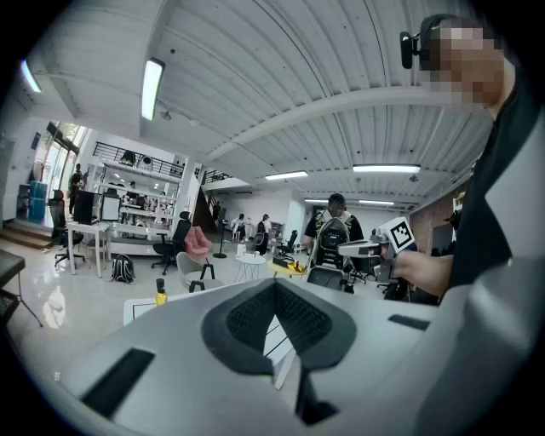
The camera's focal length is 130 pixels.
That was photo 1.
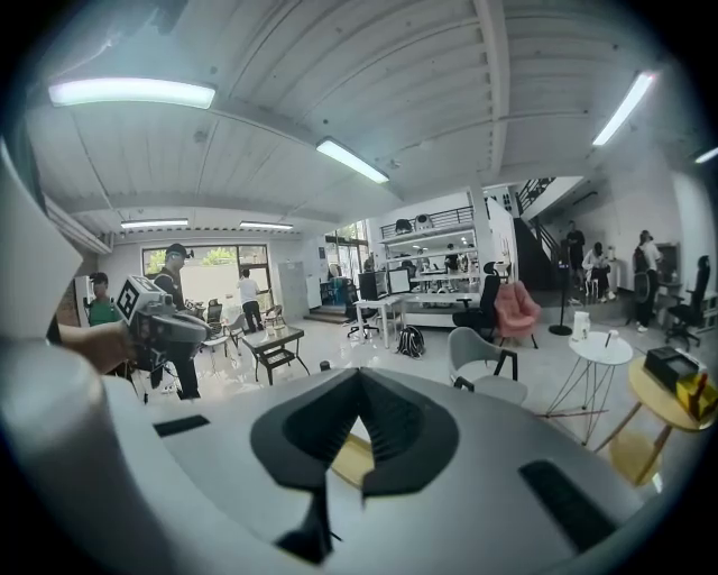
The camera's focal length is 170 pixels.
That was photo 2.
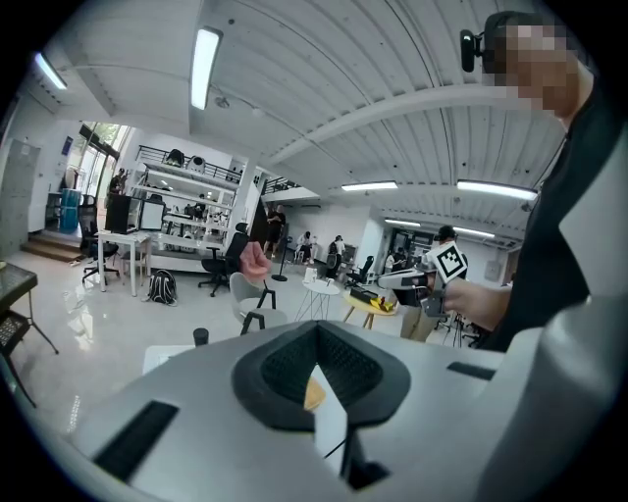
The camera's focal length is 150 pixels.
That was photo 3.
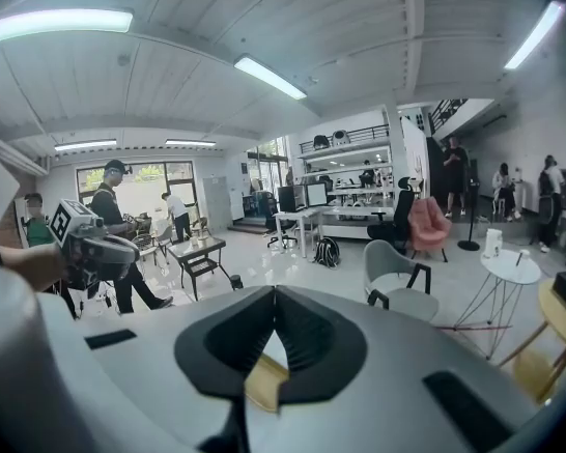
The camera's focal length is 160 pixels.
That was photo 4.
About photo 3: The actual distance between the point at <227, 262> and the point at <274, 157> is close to 2.45 m.
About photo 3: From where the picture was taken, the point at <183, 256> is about 2.52 m away.
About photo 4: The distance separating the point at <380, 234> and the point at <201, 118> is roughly 3.77 m.
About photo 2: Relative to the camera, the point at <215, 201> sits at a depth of 2.13 m.
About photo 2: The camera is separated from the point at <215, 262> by 3.75 m.
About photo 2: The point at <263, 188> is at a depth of 2.34 m.
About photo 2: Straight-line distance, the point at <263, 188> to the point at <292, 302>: 3.38 m.
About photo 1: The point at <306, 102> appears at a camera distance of 1.35 m.
